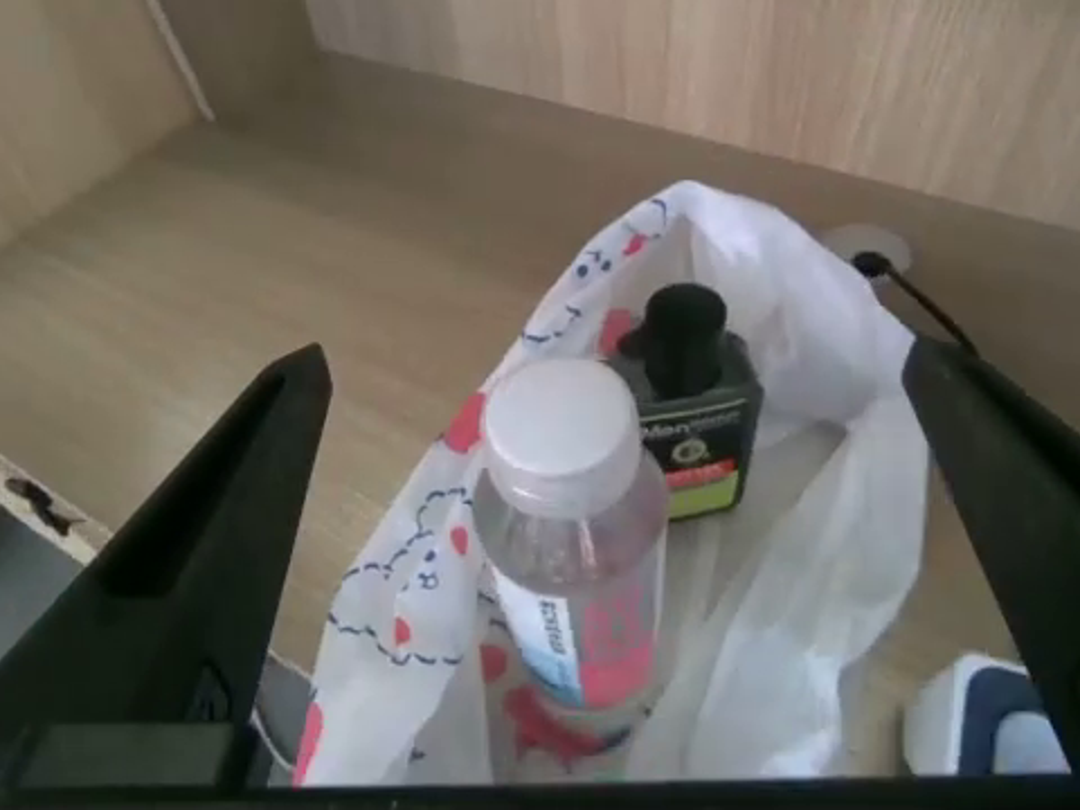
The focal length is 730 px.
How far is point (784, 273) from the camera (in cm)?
33.9
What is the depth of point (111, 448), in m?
0.434
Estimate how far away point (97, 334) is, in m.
0.498
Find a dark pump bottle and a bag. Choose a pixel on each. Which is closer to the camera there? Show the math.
Dark pump bottle: pixel (685, 367), depth ≈ 28.2 cm
Bag: pixel (795, 565), depth ≈ 31.4 cm
Depths: 28.2 < 31.4
Closer: dark pump bottle
